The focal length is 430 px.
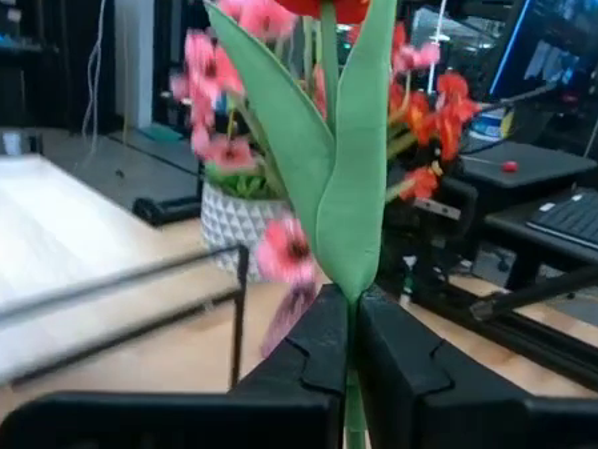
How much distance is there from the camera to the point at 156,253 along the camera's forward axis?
1.220ft

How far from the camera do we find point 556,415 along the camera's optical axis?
3.4 centimetres

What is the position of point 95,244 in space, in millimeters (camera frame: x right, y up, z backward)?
(-175, -17, -365)

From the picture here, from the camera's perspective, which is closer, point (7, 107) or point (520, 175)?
point (520, 175)

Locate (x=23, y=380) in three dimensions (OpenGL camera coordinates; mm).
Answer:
(-143, -81, -219)

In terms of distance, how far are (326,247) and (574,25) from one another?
115.6 cm

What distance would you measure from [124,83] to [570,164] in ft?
14.57

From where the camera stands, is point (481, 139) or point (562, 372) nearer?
point (562, 372)

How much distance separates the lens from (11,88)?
3.08 meters

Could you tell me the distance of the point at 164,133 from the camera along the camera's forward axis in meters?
4.81

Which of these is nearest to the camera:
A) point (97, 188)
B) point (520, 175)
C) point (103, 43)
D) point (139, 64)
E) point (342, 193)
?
point (342, 193)

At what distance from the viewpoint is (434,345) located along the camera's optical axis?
0.07 metres

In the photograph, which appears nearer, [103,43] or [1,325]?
[1,325]

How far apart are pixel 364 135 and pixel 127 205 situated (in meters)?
3.05

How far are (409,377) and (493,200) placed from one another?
84.9 cm

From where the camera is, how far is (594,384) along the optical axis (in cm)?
50.0

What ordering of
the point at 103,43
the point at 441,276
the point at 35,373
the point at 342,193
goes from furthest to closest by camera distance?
the point at 103,43 > the point at 441,276 > the point at 35,373 > the point at 342,193

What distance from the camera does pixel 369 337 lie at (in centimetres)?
7.9

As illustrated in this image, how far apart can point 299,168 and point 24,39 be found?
11.068 ft

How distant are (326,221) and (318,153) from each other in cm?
1.7

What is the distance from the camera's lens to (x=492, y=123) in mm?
1274

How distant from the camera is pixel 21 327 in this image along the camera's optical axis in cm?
25.3

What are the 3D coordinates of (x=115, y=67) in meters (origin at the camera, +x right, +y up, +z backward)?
(-1.847, 1.578, -4.288)
